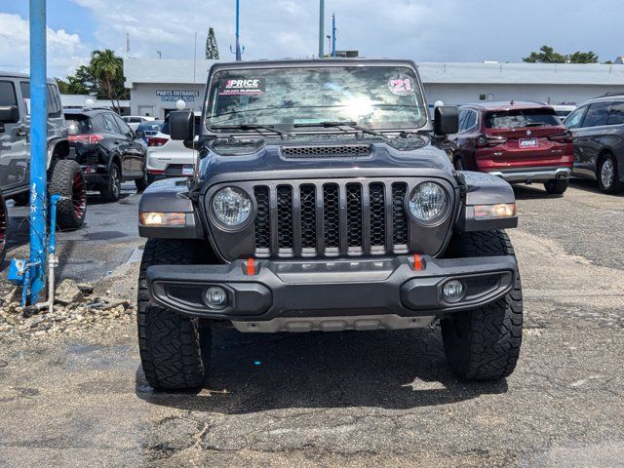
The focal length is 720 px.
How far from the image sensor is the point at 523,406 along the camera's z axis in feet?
12.6

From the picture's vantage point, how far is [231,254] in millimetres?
3586

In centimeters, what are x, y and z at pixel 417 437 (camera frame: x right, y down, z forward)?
(51, 98, 347)

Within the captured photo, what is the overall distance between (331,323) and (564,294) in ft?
10.8

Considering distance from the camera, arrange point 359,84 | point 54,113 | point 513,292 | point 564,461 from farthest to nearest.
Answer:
1. point 54,113
2. point 359,84
3. point 513,292
4. point 564,461

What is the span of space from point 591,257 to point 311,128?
4.21m

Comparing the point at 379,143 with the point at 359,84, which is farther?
the point at 359,84

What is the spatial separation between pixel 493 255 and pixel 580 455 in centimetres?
105

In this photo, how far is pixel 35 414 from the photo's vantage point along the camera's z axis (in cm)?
375

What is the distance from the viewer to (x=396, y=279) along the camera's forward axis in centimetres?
336

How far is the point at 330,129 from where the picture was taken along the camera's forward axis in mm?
4730

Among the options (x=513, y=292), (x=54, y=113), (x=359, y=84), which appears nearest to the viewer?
(x=513, y=292)

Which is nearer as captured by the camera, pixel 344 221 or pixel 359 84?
pixel 344 221

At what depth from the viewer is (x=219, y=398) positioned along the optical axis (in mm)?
3996

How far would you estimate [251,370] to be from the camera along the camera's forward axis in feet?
14.5

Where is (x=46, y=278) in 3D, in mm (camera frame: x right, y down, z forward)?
(-2170, 362, 5906)

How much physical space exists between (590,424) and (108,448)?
92.1 inches

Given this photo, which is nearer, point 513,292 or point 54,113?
point 513,292

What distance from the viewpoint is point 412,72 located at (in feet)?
17.0

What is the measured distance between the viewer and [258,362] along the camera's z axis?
456cm

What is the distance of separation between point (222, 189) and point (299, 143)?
77 cm

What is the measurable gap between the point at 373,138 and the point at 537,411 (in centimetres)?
184

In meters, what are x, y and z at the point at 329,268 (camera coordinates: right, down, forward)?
(0.08, 0.16, 3.41)
